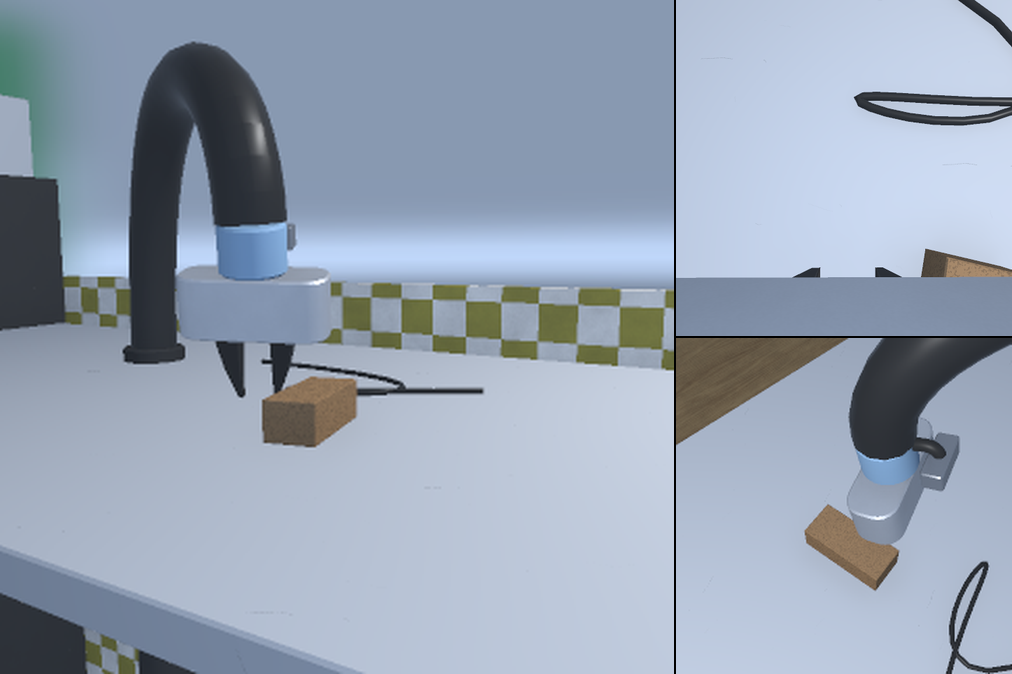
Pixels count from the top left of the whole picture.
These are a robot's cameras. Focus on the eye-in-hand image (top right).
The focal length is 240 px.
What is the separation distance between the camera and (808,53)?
188mm

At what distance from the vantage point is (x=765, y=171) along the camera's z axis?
0.555 feet

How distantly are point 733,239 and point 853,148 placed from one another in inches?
3.96

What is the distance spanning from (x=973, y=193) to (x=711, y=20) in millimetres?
241

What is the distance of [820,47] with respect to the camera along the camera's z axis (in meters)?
0.189

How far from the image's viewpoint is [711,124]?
179mm

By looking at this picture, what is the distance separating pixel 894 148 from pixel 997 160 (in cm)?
7.4

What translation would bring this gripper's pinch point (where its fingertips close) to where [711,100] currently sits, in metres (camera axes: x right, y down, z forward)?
(-0.100, -0.110, 0.049)

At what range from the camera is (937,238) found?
0.153 meters

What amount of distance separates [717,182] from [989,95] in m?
0.208

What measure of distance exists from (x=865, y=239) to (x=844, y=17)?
0.572ft

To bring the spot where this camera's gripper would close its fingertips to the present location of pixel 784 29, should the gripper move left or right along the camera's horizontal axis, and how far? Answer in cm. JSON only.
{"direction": "left", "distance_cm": 4.9}

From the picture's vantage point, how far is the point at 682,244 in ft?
0.529

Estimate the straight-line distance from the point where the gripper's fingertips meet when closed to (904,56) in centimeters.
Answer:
16.2

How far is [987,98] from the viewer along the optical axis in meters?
0.167

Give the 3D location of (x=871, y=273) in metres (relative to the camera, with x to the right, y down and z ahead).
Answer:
(0.017, 0.067, 0.151)

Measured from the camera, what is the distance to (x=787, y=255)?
0.512ft

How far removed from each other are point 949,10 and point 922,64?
0.056 metres

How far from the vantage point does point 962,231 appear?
0.154 metres

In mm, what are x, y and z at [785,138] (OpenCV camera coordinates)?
(-42, -21, 174)

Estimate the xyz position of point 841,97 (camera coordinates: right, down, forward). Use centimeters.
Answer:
(-0.2, -5.3, 17.9)
